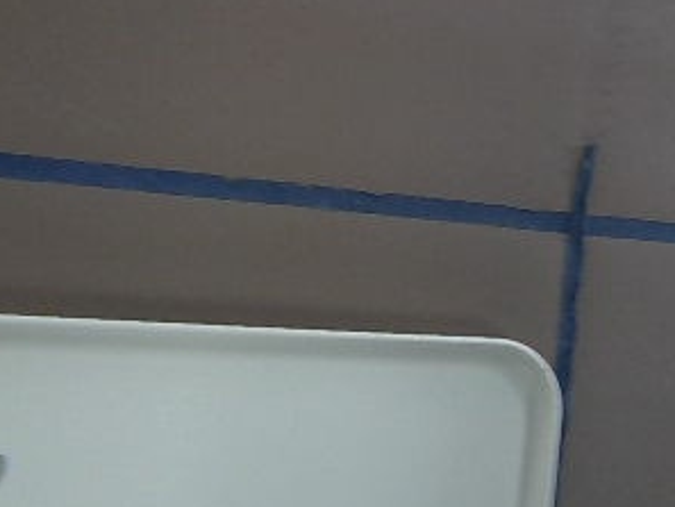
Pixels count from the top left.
Q1. Work out how far the surface at (489, 158) is from the camera's viewpoint.
A1. 48.2 cm.

Q2. What's the z-distance of the surface at (594, 273) from the camera?
A2. 50.3 cm.

Q3. Is the surface at (255, 67) at less than 72 cm from the camera? Return a boolean.
A3. True

Q4. Farther one, the surface at (519, 462) or the surface at (85, 339)?
A4. The surface at (519, 462).

Q5. How far away does the surface at (389, 76) sit from the point where this was shot?
A5. 46.4 cm.

Q6. What distance separates the surface at (446, 278) from the camera?
A6. 47.9 cm.

